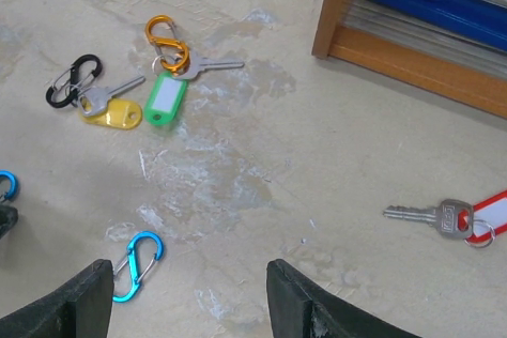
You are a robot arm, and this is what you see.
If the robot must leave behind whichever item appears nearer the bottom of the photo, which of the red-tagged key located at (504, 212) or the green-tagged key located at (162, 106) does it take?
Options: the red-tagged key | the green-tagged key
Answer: the green-tagged key
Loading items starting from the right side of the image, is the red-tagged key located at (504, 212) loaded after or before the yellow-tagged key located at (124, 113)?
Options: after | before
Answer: before
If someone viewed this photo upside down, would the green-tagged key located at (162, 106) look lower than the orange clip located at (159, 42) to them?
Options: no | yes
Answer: no
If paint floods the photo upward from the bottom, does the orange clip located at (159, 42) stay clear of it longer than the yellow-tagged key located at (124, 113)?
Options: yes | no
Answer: yes
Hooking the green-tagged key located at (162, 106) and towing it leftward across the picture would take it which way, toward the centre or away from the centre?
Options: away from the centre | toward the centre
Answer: away from the centre
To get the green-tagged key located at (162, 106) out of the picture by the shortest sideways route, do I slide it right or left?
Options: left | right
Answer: left
